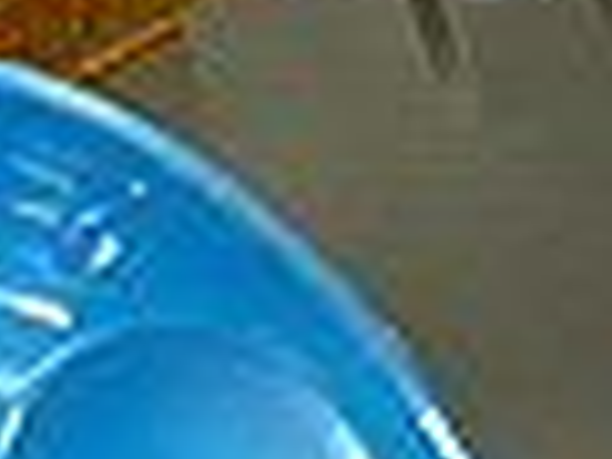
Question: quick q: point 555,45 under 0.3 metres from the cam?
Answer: no

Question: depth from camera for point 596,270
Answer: approx. 41 centimetres

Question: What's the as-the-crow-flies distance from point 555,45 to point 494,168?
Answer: approx. 6 centimetres

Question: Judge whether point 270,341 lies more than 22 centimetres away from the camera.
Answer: no

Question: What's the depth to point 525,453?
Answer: approx. 40 centimetres

